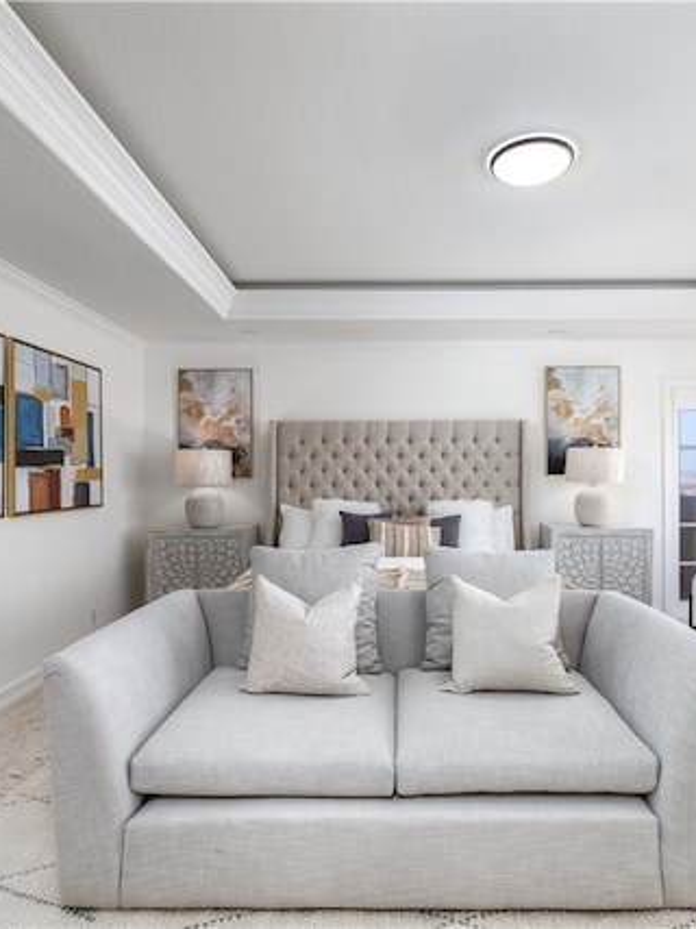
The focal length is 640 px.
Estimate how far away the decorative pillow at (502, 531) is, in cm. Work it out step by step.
Edge pixels: (502, 505), (505, 551)
Real span ≈ 34.2 cm
Apparent span = √((505 - 502)² + (551 - 505)²) = 46 px
Depth = focal length · real span / apparent span = 640 · 34.2 / 46 = 475.8 cm
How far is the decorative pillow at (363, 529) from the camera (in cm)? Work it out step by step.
Edge pixels: (340, 516), (390, 516)
Real span ≈ 34.8 cm
Apparent span = 390 - 340 = 50 px
Depth = focal length · real span / apparent span = 640 · 34.8 / 50 = 445.4 cm
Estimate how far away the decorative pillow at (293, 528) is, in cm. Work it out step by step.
Edge pixels: (295, 505), (295, 549)
Real span ≈ 31.3 cm
Apparent span = 549 - 505 = 44 px
Depth = focal length · real span / apparent span = 640 · 31.3 / 44 = 455.3 cm
